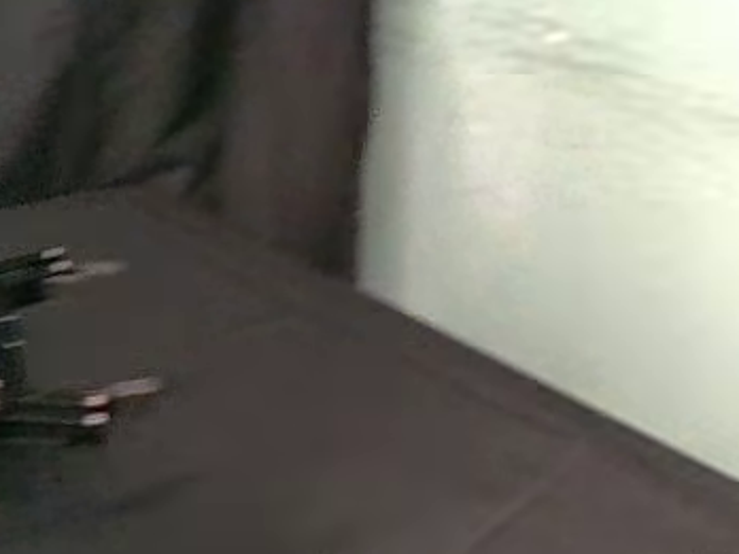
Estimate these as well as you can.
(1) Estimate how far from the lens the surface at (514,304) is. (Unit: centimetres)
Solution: ~94.2 cm
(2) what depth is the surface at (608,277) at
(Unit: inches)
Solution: ~32.9 in
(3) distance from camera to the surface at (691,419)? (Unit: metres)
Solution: ~0.801 m
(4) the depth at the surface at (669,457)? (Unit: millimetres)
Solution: ~505 mm
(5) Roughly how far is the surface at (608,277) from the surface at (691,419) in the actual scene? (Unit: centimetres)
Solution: ~16.6 cm
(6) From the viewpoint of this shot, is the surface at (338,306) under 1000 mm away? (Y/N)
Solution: Y
